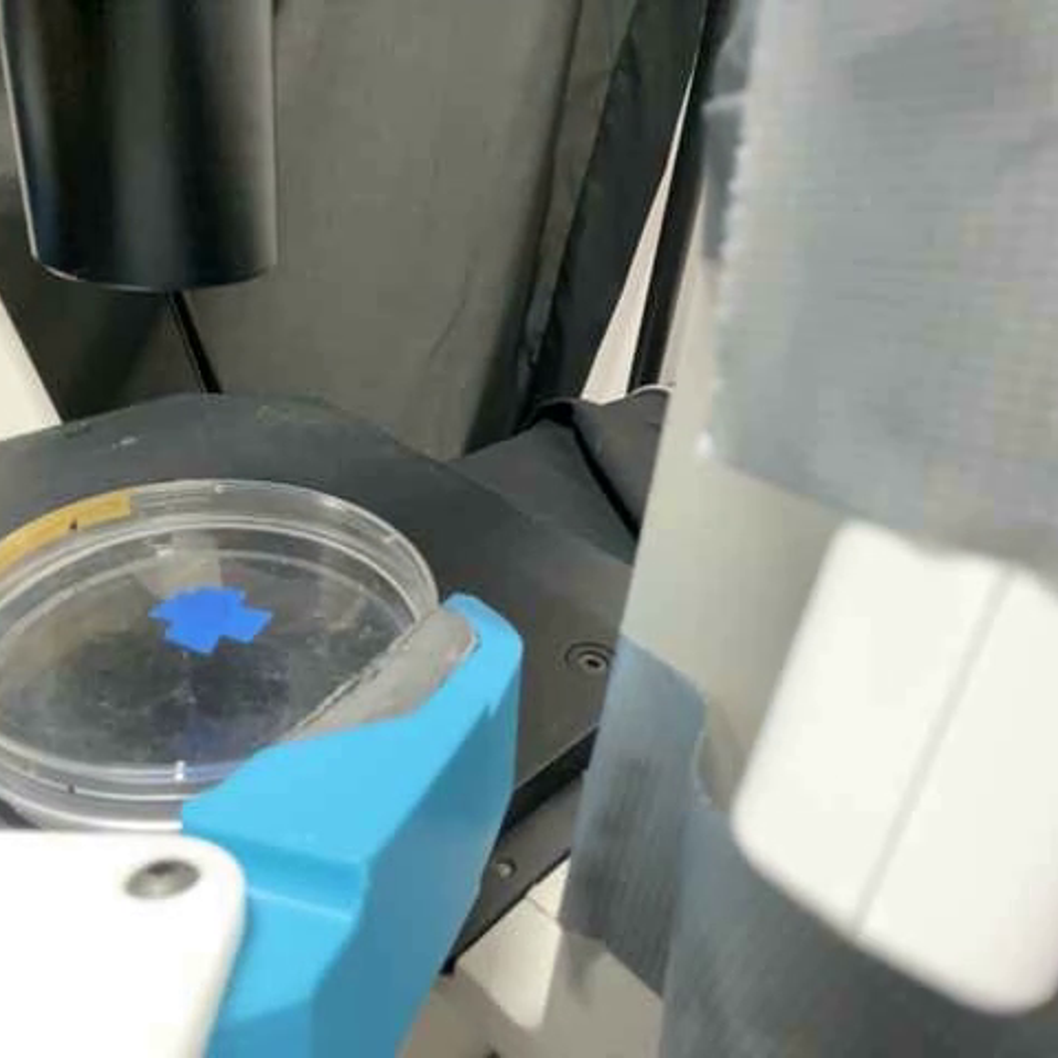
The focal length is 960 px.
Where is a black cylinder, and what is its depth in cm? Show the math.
Position in the image: (146, 146)
Opposite edges: (18, 148), (274, 144)
Span in pixels = sqrt((274 - 18)^2 + (148 - 144)^2) = 256 px
Actual span ≈ 4.3 cm
Distance from the camera = focal length * actual span / span in pixels = 960 * 4.3 / 256 = 16.1 cm
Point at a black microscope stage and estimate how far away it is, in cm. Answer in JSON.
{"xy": [521, 552], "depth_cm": 25.4}
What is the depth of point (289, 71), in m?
0.899
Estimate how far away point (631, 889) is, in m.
0.123
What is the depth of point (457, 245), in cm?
103.4
